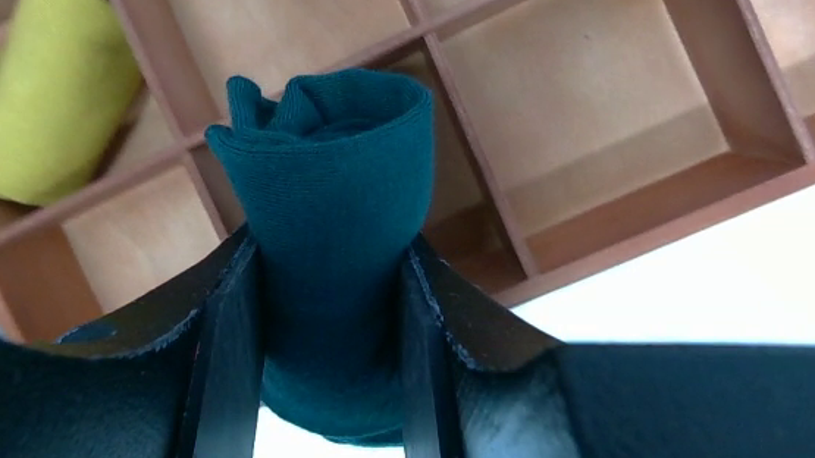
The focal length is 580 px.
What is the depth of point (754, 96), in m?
0.175
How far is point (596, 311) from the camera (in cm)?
21.9
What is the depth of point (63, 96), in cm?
19.3
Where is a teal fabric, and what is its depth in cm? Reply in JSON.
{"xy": [329, 166], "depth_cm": 10.9}
